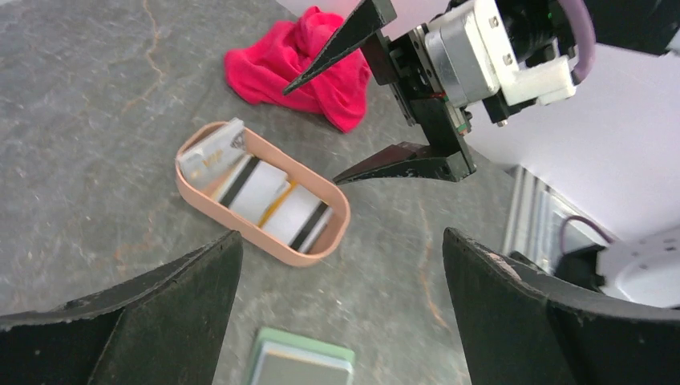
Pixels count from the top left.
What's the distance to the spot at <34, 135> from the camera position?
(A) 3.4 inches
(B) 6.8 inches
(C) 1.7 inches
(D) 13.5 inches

D

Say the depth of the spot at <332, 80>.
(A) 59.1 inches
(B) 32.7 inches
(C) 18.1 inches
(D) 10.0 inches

C

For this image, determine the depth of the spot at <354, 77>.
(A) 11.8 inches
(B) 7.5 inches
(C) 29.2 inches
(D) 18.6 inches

D

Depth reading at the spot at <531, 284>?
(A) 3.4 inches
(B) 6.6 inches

A

